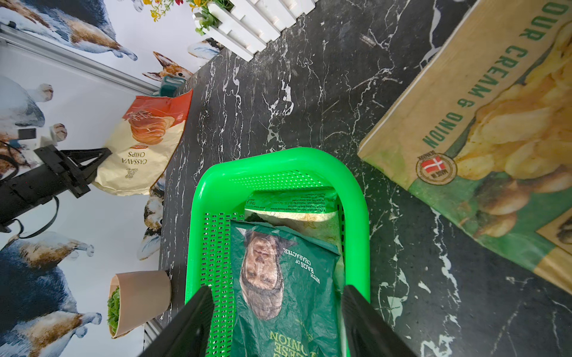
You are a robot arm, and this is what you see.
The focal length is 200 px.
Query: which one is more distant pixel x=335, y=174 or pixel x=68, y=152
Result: Pixel x=68, y=152
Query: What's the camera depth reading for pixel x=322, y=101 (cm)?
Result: 29.3 centimeters
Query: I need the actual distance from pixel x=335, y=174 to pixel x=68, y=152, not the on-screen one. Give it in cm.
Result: 55.8 centimeters
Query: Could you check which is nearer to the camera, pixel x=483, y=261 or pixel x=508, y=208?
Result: Pixel x=508, y=208
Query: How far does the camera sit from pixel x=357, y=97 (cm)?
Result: 25.8 centimeters
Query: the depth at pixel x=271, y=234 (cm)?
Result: 27.2 centimeters
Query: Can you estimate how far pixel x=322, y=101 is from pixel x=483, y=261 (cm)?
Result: 23.8 centimeters
